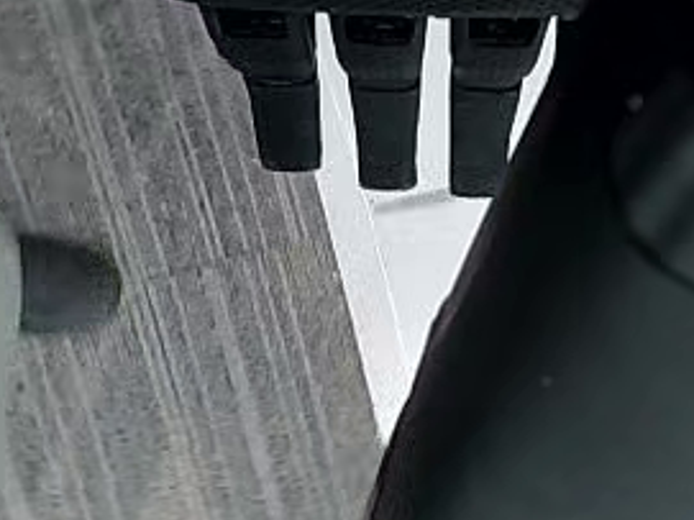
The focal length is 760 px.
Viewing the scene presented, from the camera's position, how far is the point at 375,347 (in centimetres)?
62.0

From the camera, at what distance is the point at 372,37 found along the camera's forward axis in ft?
0.417

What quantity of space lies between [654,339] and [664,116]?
0.045ft

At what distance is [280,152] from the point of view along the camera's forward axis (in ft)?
0.562

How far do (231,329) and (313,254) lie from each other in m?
0.088

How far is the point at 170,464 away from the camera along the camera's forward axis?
23.49 inches

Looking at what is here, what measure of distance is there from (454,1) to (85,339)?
53.9 cm

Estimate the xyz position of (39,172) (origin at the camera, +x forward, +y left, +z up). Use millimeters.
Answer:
(567, 211, 62)

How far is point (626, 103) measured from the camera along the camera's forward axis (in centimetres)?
3.9

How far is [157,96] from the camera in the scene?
59.4cm

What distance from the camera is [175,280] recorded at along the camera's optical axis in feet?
1.965

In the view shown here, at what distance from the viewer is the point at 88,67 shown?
577mm

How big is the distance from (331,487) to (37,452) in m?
0.221

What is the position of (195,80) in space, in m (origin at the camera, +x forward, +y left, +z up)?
(0.605, 0.113, 0.139)

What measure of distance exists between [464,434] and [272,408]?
0.584m

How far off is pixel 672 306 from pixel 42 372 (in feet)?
1.891

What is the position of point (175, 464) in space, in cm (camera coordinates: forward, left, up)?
(59.8, 12.5, -15.1)

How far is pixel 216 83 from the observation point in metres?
0.611
